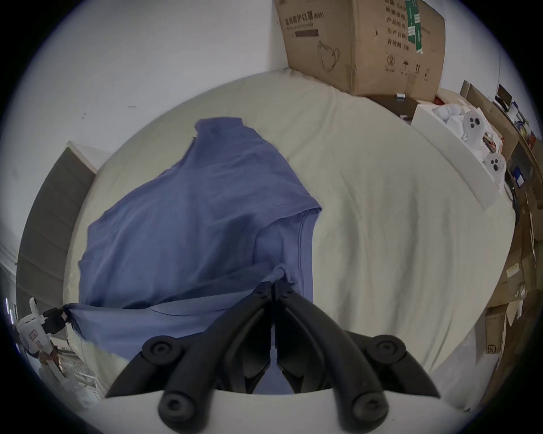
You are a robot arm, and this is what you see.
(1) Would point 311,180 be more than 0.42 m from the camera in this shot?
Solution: no
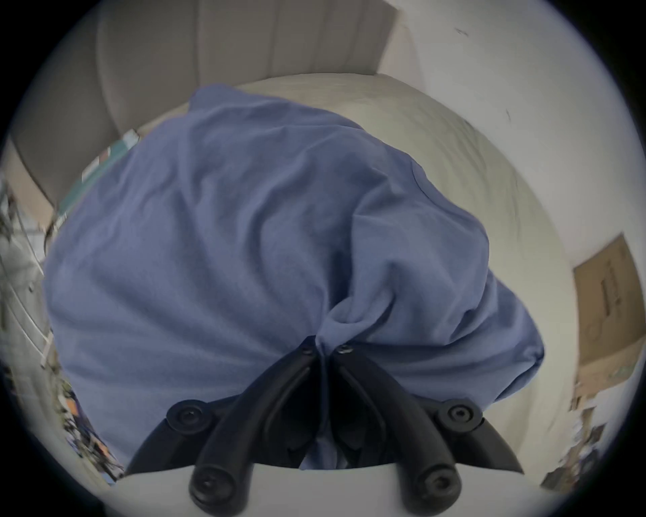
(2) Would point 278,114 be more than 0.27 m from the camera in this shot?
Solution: no
